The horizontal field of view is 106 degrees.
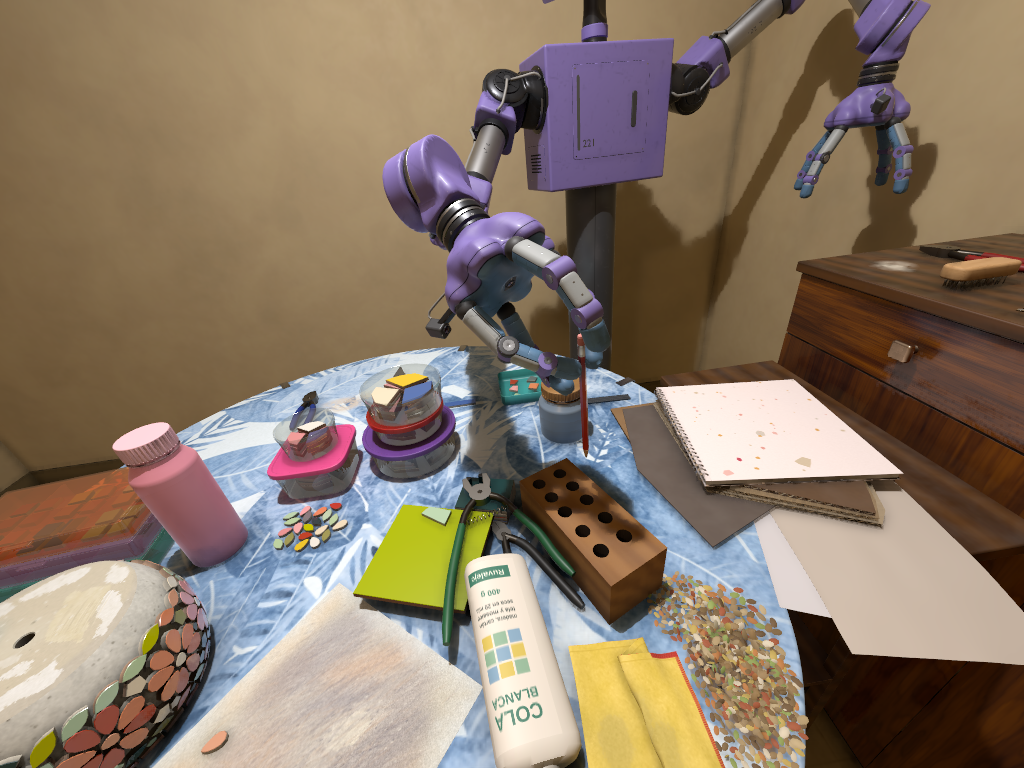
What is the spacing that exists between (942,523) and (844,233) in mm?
1055

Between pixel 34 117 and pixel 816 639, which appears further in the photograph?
pixel 34 117

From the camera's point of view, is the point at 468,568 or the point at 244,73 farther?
the point at 244,73

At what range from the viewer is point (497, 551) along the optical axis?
0.507 metres

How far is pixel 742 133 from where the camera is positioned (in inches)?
60.68

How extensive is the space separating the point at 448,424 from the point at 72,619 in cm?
45.4

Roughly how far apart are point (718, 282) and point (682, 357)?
415 mm

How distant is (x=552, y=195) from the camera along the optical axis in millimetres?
1609

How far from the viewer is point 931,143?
36.57 inches

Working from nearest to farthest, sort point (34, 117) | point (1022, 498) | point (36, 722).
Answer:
point (36, 722) → point (1022, 498) → point (34, 117)

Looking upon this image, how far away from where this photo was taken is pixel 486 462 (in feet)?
2.161

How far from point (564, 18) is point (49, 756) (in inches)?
76.34

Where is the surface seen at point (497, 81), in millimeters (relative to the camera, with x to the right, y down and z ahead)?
(-33, -696, 893)

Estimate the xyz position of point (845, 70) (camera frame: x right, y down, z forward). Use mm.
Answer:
(949, -892, 1106)

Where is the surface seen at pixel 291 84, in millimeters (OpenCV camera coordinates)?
(-763, -1037, 1345)

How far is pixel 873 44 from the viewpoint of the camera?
2.447 ft

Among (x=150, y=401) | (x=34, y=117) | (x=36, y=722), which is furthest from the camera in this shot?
(x=150, y=401)

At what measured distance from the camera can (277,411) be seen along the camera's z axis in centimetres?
87.8

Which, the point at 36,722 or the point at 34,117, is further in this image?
the point at 34,117

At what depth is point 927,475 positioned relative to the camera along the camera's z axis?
54.3 centimetres

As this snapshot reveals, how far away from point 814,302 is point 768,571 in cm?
57.5

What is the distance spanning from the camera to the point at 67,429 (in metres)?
1.878

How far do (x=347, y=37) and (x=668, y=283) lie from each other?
1565 millimetres
